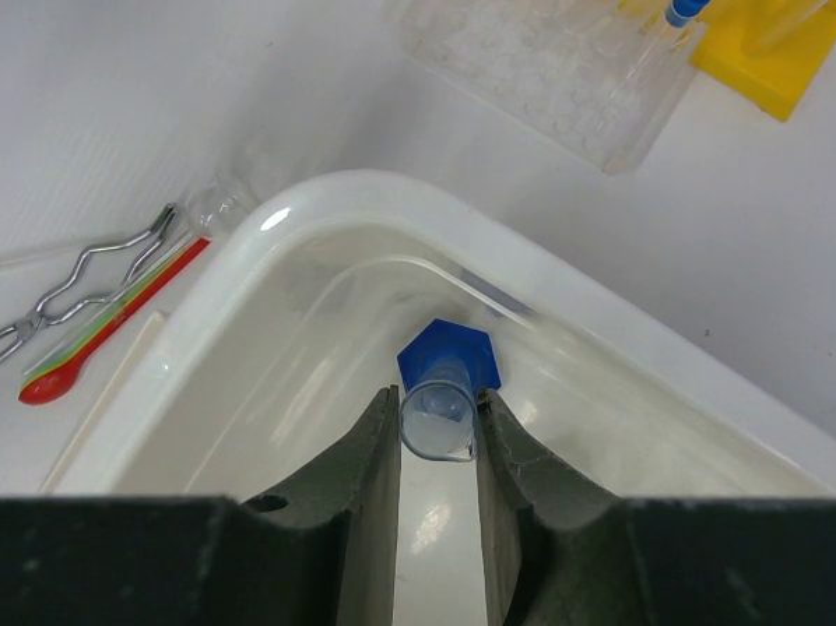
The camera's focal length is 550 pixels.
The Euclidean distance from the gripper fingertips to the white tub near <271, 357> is 0.06 meters.
